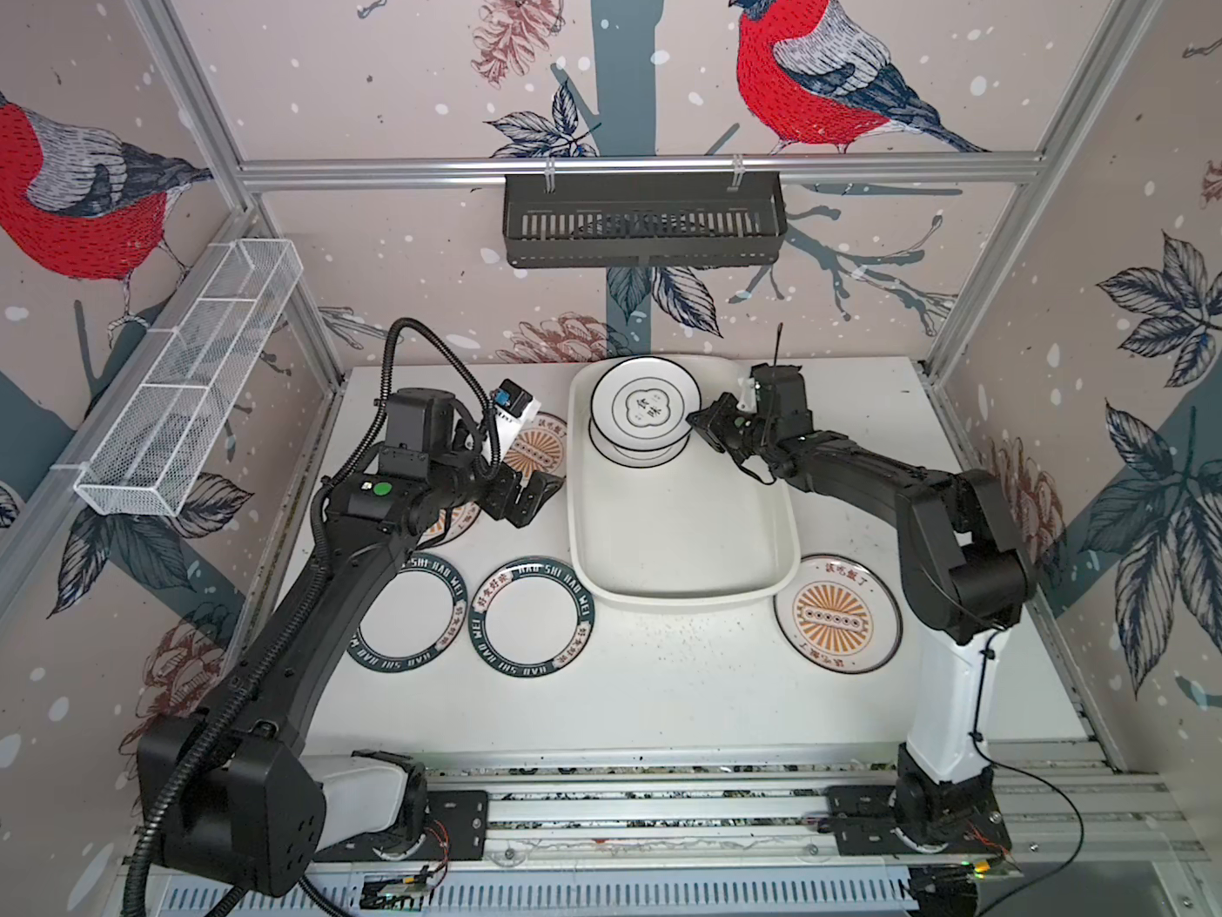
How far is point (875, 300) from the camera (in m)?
1.154
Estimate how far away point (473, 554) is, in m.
0.984
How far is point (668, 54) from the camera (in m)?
0.862
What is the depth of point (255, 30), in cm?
81.4
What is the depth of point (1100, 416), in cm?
83.4
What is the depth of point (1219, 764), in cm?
69.0
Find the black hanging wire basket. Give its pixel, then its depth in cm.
(548, 221), 95.6 cm
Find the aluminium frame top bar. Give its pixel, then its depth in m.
(949, 167), 0.940 m
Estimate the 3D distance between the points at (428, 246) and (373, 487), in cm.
62.8
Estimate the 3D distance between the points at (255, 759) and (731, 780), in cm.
61.1
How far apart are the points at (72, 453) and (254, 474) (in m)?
0.360
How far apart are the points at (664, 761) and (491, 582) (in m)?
0.340
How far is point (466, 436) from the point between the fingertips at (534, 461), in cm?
10.7
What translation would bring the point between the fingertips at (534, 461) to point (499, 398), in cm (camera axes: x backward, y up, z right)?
12.7, 7.5, -2.4
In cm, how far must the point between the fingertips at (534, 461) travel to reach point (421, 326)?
23.3
